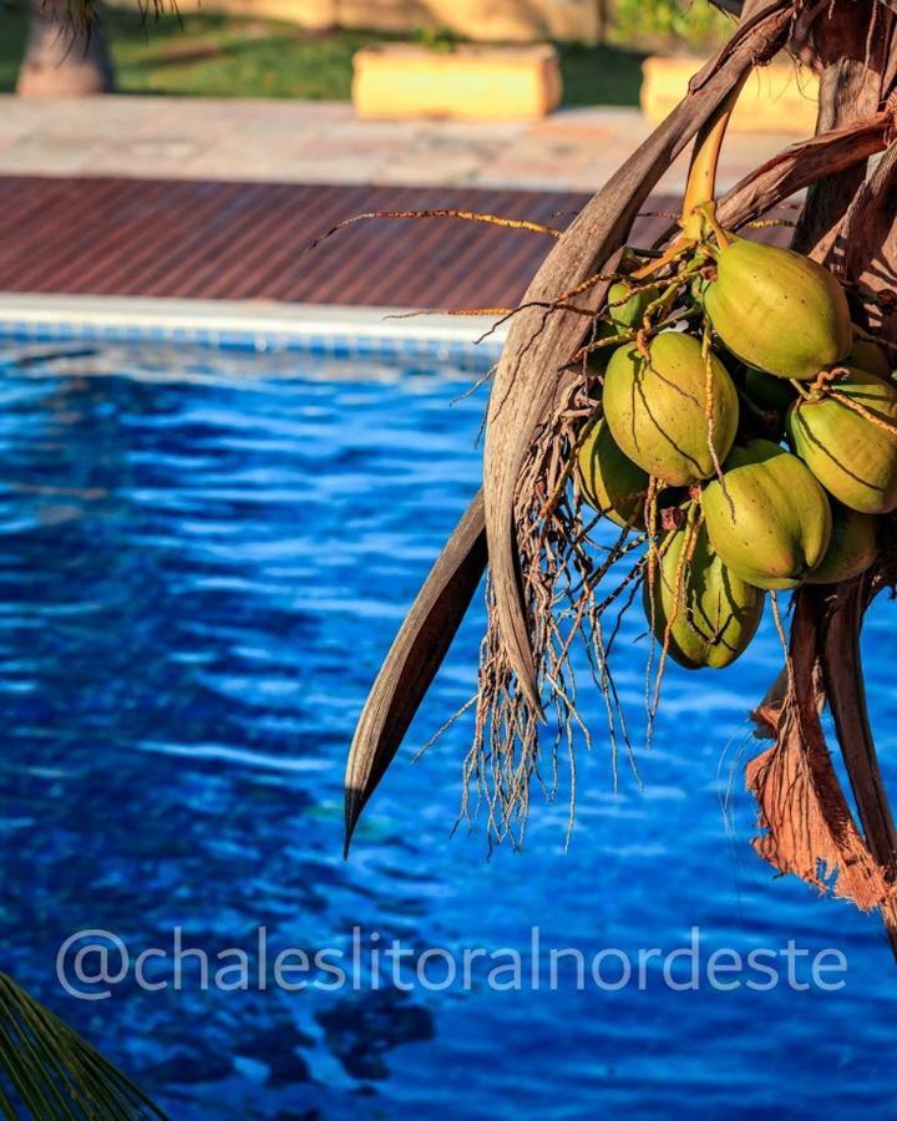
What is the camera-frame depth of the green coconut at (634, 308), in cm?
506.8
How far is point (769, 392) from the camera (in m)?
5.129
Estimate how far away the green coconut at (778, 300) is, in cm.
498.9
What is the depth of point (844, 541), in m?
5.169
